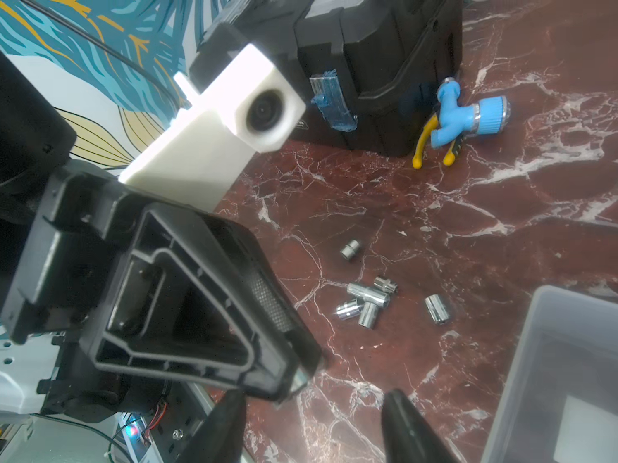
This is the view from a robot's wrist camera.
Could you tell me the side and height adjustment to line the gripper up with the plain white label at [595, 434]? right 8.0 inches / down 4.5 inches
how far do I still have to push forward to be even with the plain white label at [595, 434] 2.4 inches
